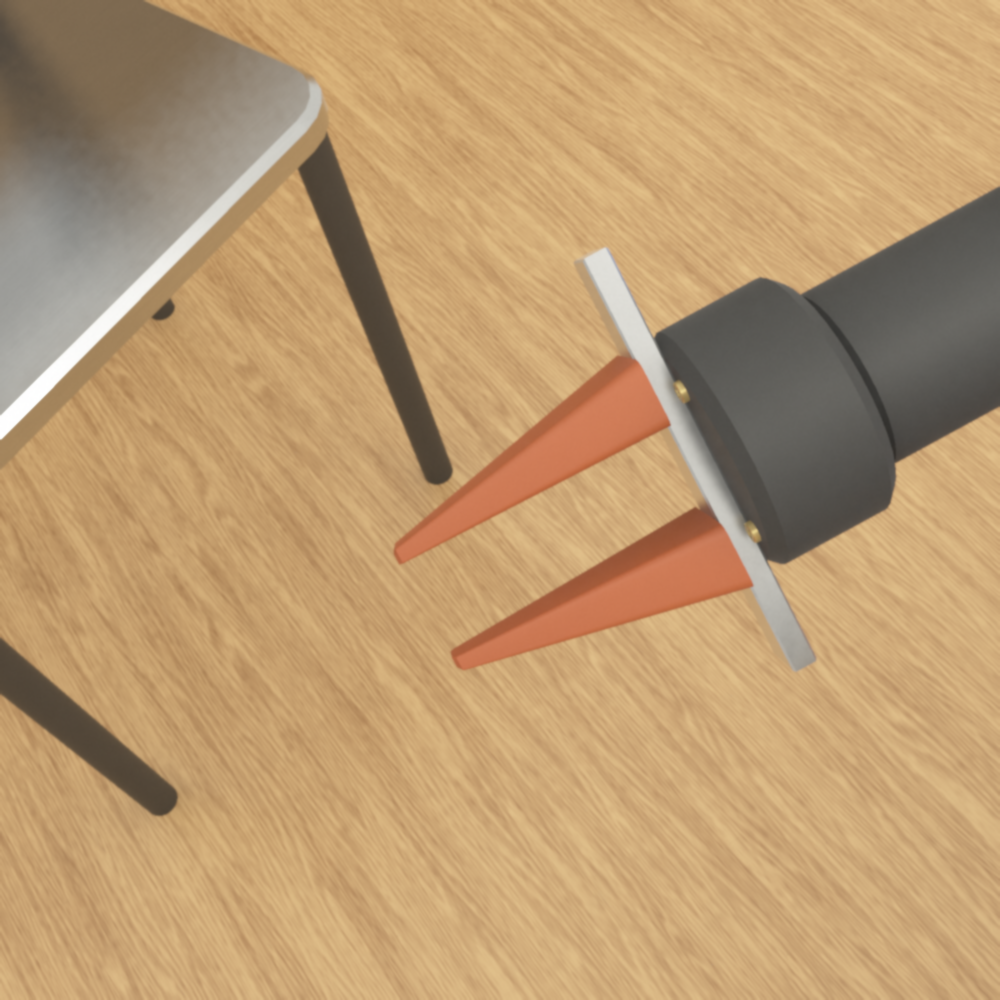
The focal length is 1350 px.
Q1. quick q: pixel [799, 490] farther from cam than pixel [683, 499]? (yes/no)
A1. no

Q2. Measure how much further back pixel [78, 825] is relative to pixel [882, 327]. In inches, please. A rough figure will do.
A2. 34 inches

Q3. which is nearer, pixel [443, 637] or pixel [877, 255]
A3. pixel [877, 255]

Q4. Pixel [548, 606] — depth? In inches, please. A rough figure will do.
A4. 12 inches

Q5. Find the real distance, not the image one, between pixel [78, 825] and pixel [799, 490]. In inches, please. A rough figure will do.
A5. 40 inches

